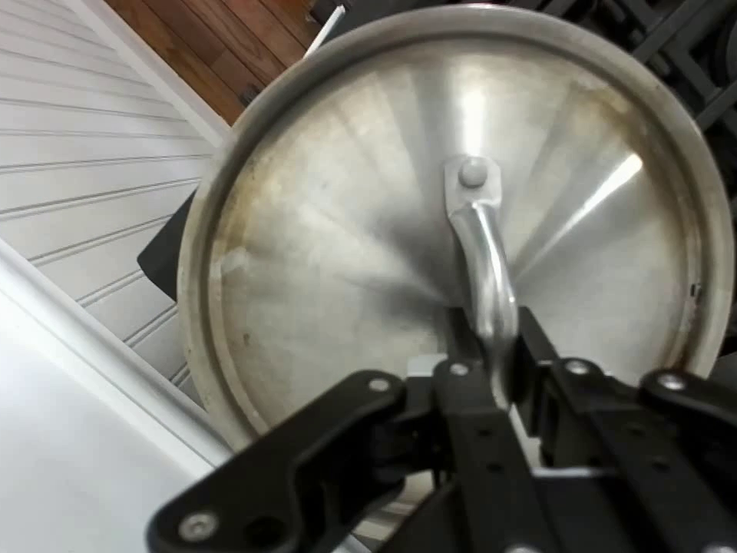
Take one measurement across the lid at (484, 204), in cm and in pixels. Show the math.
Actual size: about 17.1 cm
Opposite edges: (181, 252), (714, 168)
Size in the image = sqrt((714 - 181)^2 + (252 - 168)^2) = 540 px
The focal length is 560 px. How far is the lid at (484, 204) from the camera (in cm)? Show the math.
Distance from the camera = focal length * actual size / size in the image = 560 * 17.1 / 540 = 17.7 cm
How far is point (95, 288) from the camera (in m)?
0.45
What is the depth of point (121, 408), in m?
0.38
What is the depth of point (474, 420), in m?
0.10
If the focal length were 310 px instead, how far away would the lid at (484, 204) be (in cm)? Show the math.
Distance from the camera = focal length * actual size / size in the image = 310 * 17.1 / 540 = 9.8 cm
